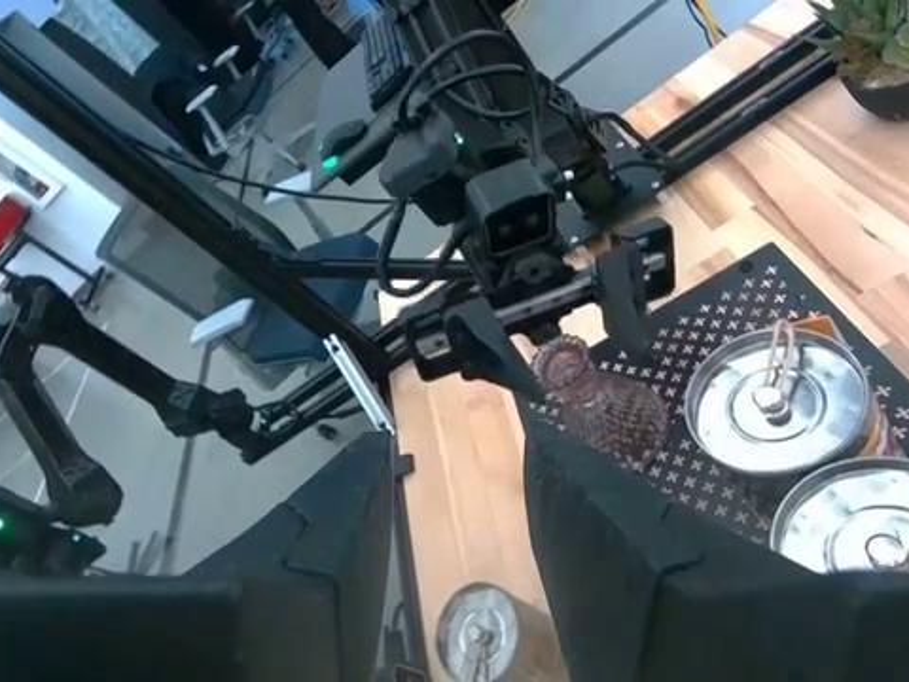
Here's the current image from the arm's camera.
Q1. Along the tool's pointing axis, how far past the tip is the silver tin at (773,436)?
A1. 0.147m

Q2. How far do I shift left or right to line up with the silver tin at (773,436)?
A2. 0.157m right

